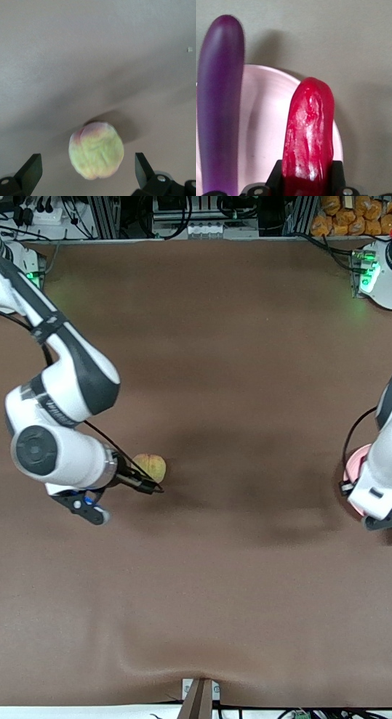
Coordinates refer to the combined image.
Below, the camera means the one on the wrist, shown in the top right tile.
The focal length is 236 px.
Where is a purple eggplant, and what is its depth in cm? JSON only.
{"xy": [218, 104], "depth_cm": 21.4}
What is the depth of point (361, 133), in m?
0.266
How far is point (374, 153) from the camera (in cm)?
26.9
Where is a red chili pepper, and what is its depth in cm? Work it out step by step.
Pixel: (308, 128)
Opposite edges: (282, 155), (332, 161)
Size in pixels = √((332 − 282)² + (161 − 155)²) = 50 px
Real size ≈ 3.0 cm
Depth = focal length × real size / size in pixels = 236 × 3.0 / 50 = 14.2 cm
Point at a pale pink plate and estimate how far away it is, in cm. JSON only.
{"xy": [261, 121], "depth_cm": 27.3}
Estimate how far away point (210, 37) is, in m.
0.198
